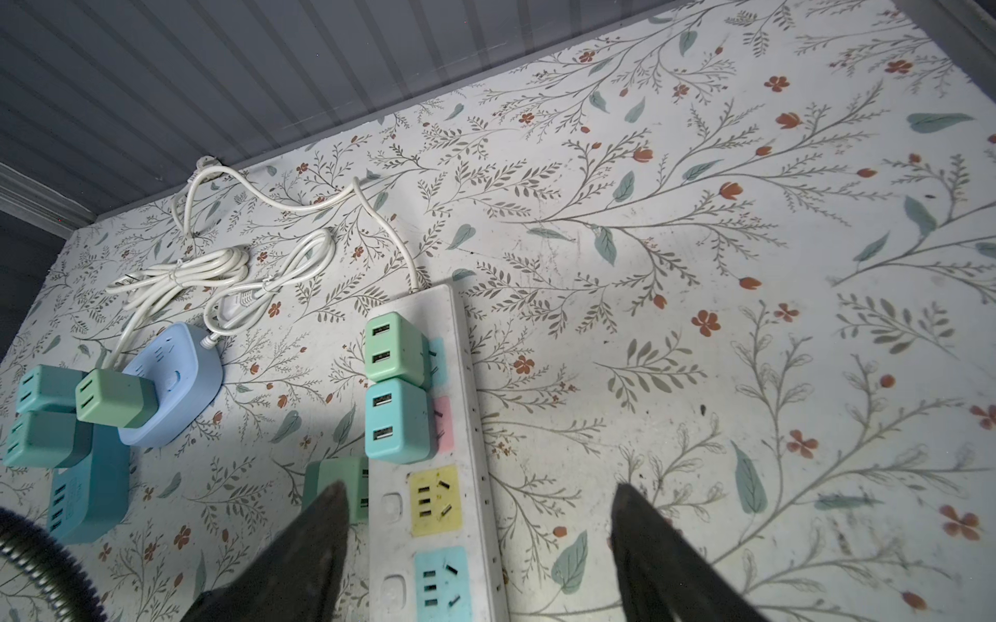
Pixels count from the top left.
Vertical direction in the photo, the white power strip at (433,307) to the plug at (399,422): down.
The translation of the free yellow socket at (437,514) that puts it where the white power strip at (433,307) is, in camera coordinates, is 0.4 inches to the left, 4.7 inches up and 2.3 inches forward.
